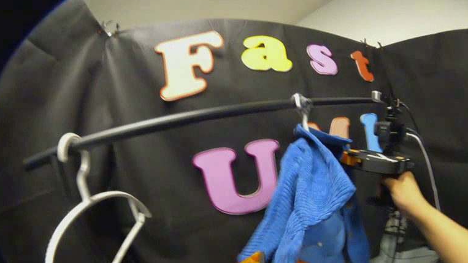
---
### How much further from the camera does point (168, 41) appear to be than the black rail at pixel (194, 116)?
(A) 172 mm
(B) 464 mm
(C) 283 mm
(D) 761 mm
(B)

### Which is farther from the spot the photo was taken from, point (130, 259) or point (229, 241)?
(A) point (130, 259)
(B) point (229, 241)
(B)

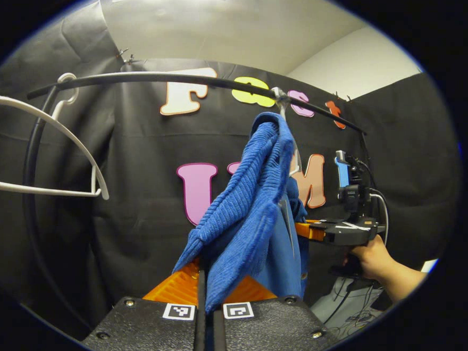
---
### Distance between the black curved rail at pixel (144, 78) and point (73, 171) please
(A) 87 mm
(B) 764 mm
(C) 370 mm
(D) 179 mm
(C)

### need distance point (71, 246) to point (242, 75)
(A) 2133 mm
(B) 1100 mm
(B)

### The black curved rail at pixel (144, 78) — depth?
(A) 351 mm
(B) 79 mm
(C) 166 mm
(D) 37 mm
(C)

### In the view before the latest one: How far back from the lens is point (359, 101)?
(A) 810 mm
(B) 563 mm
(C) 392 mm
(C)

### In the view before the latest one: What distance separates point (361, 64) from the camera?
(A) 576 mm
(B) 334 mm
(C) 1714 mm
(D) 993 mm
(D)

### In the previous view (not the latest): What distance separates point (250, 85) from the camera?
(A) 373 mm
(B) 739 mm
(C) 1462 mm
(B)

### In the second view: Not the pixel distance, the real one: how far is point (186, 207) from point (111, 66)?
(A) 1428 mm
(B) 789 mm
(B)

